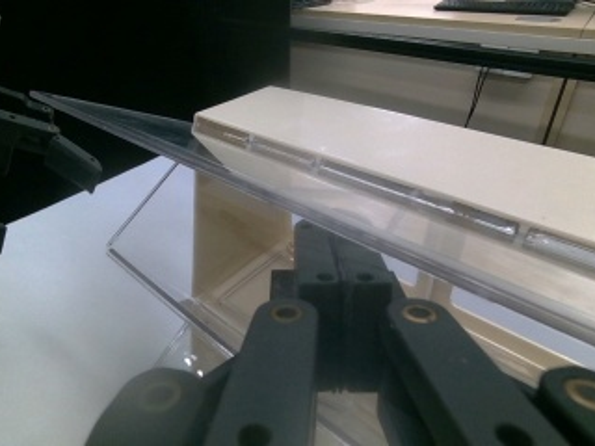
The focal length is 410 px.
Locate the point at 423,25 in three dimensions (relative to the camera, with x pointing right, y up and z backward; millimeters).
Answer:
(438, 692, -1410)

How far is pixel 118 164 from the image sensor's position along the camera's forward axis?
1.331 m

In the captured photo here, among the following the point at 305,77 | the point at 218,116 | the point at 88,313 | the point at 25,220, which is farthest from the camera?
the point at 305,77

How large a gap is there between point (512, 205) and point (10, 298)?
1.763ft

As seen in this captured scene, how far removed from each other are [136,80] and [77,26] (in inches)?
8.82

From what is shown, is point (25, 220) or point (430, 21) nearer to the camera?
point (25, 220)

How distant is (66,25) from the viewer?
3.466 feet

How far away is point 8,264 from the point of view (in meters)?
0.521

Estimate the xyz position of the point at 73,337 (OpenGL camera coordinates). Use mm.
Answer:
(-237, -121, -422)

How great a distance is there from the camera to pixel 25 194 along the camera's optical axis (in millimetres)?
1156

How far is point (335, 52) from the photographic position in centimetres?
168.1

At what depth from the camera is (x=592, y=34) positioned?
3.922ft

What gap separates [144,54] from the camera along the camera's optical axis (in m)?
1.256

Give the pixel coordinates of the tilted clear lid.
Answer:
[287,186]

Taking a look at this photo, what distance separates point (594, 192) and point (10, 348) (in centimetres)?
50.4

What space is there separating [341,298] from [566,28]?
153.5cm

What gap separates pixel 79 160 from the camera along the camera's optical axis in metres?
0.266

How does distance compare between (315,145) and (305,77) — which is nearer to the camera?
(315,145)
